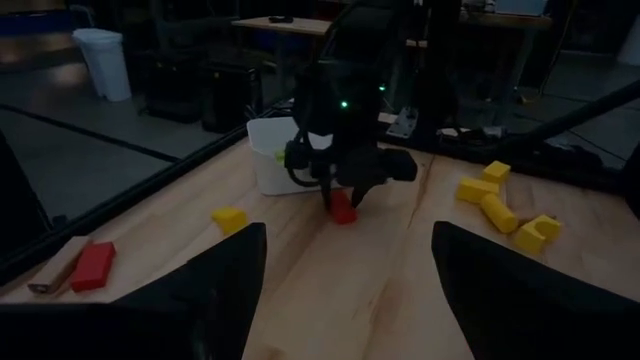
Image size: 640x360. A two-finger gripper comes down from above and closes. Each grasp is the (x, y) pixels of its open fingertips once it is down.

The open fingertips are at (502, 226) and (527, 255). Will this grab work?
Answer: No

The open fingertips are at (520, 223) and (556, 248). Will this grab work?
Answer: Yes

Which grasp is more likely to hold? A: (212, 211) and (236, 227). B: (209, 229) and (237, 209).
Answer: B

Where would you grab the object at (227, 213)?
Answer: [[207, 224], [251, 216]]

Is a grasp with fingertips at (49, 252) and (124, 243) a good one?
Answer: No

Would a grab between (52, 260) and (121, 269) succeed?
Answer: Yes

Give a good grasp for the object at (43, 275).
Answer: [[36, 296], [96, 240]]

